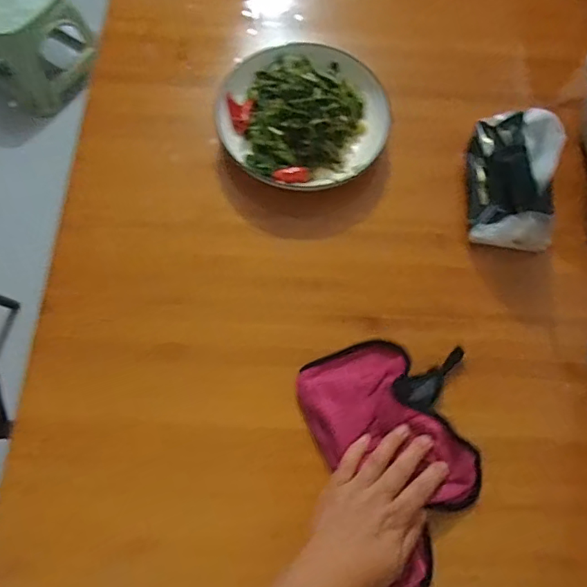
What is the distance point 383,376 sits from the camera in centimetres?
53.6

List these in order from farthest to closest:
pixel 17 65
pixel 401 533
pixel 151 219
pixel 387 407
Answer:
pixel 17 65 > pixel 151 219 > pixel 387 407 > pixel 401 533

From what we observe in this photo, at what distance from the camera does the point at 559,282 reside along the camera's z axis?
0.591 meters

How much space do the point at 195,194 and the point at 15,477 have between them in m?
0.343

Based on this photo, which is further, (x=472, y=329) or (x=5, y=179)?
(x=5, y=179)

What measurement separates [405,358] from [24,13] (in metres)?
1.413

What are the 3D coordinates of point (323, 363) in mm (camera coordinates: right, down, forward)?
(31, 73, 542)

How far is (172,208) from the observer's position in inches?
23.48

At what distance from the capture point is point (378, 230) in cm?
60.6

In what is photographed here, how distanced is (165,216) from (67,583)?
0.374 metres

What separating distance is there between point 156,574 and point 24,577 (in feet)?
0.366

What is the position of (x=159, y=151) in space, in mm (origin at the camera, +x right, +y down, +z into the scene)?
(-159, -169, 615)

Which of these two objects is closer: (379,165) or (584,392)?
(584,392)

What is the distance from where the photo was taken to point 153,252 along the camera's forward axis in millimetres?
581

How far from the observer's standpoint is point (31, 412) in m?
0.497

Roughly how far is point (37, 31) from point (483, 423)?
5.540ft

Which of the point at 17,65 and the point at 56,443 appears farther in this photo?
the point at 17,65

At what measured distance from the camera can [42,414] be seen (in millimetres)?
498

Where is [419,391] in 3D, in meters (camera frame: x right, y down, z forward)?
(0.130, 0.101, 0.530)

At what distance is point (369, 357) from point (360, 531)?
17.1cm

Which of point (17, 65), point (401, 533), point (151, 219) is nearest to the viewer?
point (401, 533)

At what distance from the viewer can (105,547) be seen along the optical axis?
47.1 centimetres

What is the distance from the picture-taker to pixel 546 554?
50.2 centimetres
